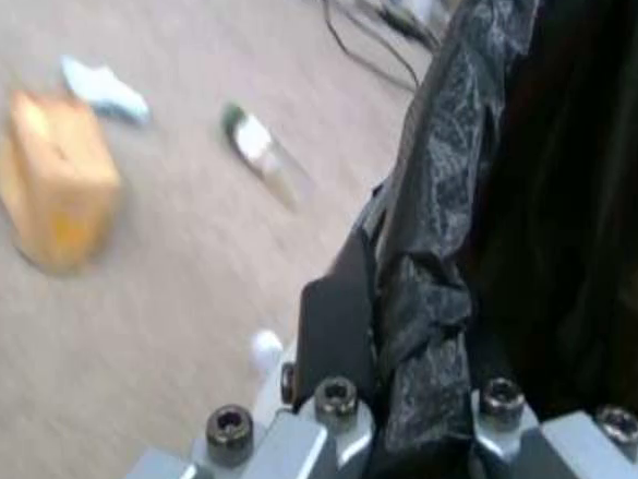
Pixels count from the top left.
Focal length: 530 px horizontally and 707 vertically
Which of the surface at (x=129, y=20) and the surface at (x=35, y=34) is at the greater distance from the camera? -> the surface at (x=129, y=20)
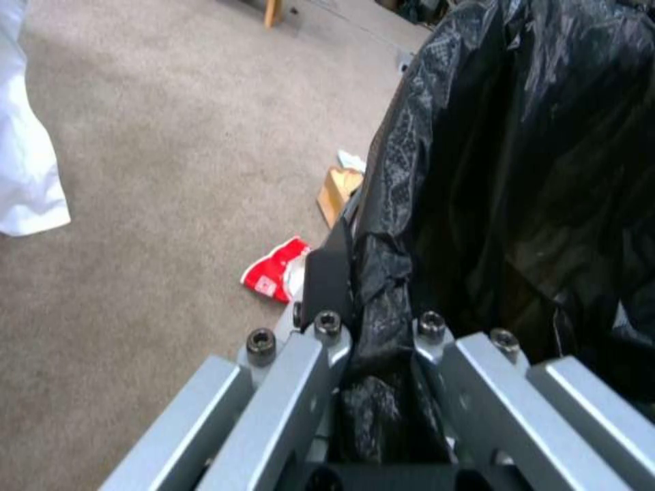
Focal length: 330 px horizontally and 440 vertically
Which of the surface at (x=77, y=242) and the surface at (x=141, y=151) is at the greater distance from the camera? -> the surface at (x=141, y=151)
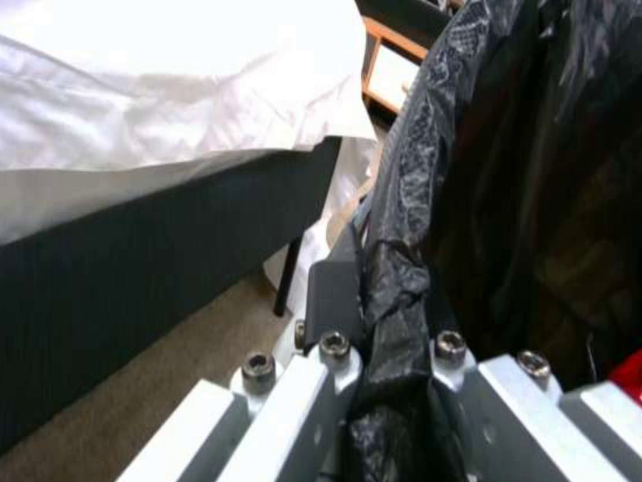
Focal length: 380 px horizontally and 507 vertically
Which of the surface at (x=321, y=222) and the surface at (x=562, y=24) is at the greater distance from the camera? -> the surface at (x=321, y=222)
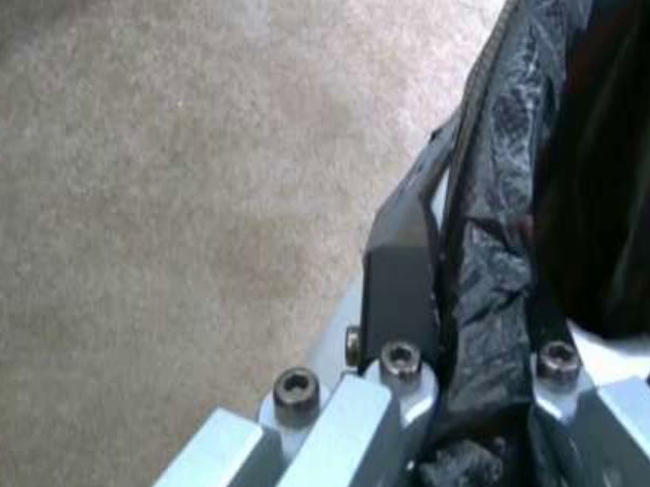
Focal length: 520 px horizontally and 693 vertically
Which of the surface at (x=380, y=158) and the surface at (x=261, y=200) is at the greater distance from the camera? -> the surface at (x=380, y=158)
